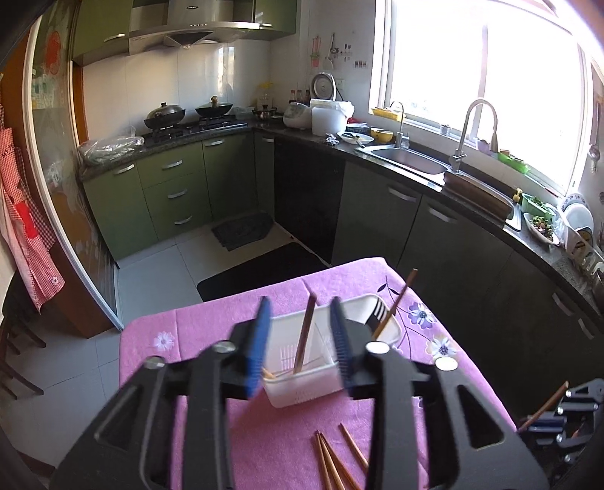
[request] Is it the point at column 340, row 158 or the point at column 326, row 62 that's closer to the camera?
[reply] point at column 340, row 158
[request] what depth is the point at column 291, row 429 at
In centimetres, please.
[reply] 24.5
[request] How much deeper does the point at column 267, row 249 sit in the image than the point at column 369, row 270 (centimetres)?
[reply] 116.1
